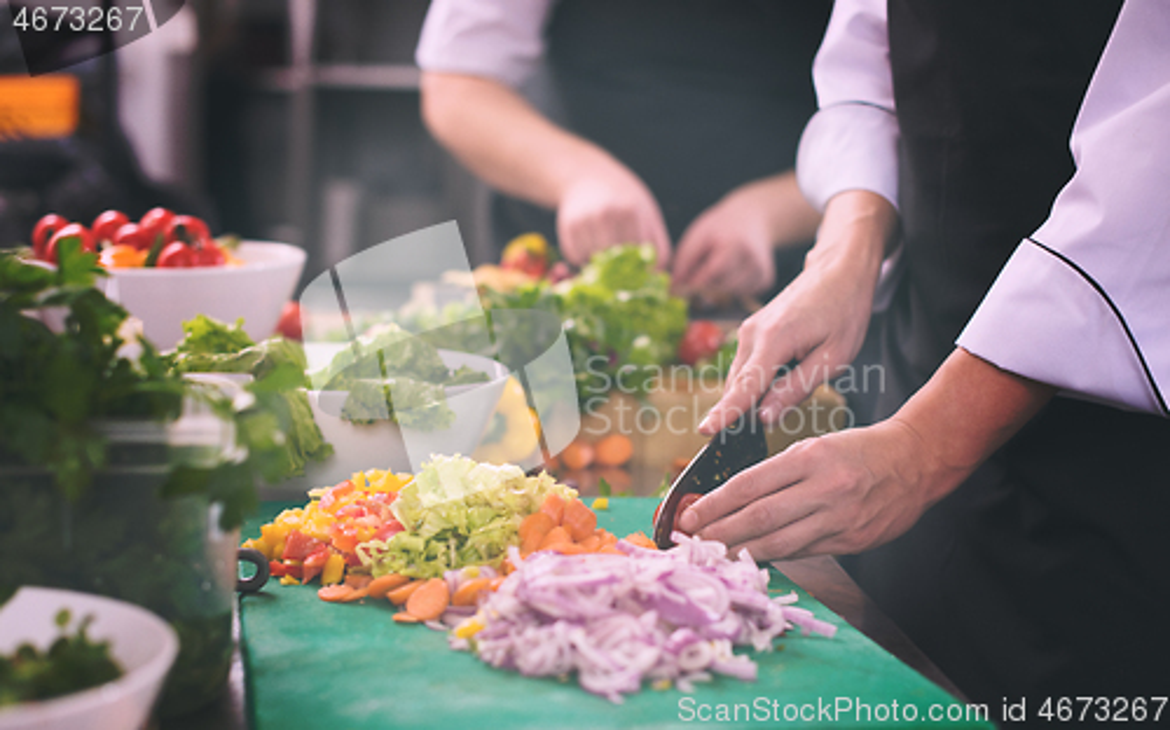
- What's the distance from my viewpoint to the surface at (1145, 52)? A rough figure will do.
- Approximately 32 in.
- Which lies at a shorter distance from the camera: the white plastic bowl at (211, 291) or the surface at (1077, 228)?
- The surface at (1077, 228).
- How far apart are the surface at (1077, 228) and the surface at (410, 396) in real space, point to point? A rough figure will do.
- Approximately 18 in.
